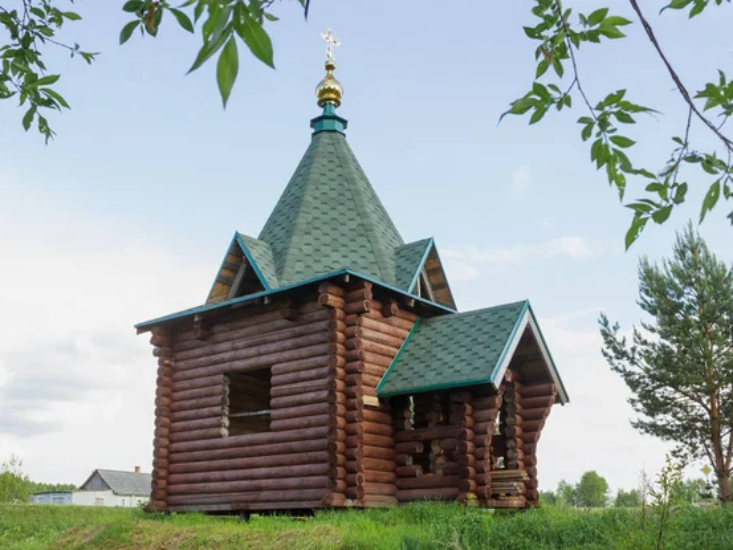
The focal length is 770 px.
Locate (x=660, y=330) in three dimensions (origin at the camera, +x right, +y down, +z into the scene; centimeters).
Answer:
(1056, 200, 2733)

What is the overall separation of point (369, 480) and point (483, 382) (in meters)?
2.82

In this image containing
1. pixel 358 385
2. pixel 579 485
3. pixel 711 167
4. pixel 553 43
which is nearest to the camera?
pixel 711 167

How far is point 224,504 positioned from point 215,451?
1.11 meters

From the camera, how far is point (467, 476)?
44.3 ft

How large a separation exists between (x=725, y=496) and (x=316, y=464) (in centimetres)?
1804

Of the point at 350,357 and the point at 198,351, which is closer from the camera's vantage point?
the point at 350,357

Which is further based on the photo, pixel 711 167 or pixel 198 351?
pixel 198 351

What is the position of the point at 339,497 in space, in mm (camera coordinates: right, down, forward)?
(-462, 3885, 13376)

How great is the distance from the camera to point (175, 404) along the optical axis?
56.0ft

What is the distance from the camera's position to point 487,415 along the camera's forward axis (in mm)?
13747

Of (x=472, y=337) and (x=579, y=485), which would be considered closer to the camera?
(x=472, y=337)

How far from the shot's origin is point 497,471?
1477 cm

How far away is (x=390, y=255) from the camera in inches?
681

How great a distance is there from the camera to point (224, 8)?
2357 millimetres

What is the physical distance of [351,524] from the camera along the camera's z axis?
11.6m

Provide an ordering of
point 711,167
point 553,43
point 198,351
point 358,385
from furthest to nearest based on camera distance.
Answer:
point 198,351 > point 358,385 > point 553,43 > point 711,167

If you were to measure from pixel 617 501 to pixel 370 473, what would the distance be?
433 cm

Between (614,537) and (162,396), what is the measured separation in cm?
1063

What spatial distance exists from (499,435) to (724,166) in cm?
1323

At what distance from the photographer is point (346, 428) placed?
1389 cm

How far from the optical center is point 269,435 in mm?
14861

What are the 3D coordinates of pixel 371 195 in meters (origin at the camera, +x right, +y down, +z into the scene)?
(0.13, -1.99, 19.17)
